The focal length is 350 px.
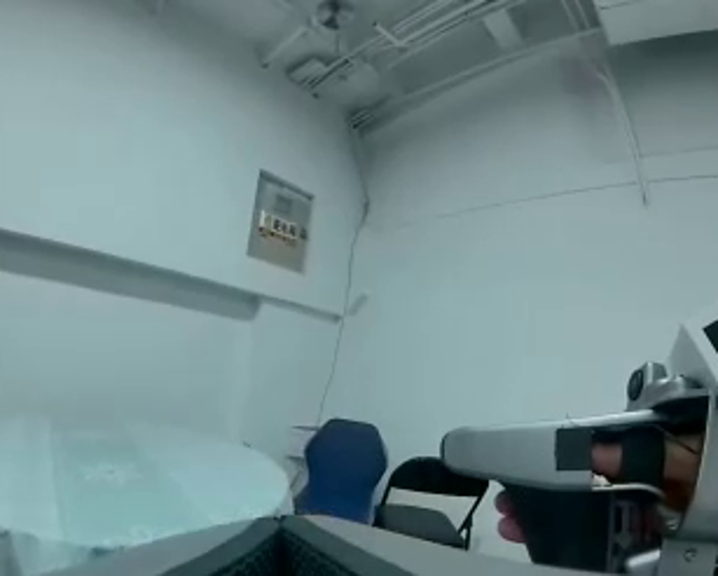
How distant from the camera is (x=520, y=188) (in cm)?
193.7

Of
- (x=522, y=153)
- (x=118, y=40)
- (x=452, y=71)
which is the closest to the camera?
(x=118, y=40)

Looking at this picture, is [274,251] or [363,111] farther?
[363,111]

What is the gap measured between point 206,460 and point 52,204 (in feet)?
3.96

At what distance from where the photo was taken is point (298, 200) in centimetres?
218.9

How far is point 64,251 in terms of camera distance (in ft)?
4.03

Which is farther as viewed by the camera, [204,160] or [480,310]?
[480,310]

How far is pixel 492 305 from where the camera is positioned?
1.86 metres

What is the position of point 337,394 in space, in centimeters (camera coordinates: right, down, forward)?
(-12.1, 68.8, 223.4)

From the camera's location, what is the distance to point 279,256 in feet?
6.68

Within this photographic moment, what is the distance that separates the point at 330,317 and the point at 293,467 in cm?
101.6

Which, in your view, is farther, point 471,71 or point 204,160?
point 471,71

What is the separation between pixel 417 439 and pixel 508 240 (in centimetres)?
116.4

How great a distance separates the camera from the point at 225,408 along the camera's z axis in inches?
70.93

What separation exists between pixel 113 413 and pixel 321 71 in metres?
2.34

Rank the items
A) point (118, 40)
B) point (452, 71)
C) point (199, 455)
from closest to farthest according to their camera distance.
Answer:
point (199, 455), point (118, 40), point (452, 71)

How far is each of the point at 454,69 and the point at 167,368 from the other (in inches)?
102.77

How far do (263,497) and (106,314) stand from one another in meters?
1.20

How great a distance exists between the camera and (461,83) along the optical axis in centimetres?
229.3

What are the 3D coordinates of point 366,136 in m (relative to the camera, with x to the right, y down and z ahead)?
(0.082, -1.154, 2.714)

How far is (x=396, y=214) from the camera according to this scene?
2391 millimetres

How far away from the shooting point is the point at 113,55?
1.32m

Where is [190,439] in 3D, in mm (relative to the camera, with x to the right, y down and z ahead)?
(-591, 539, 1085)
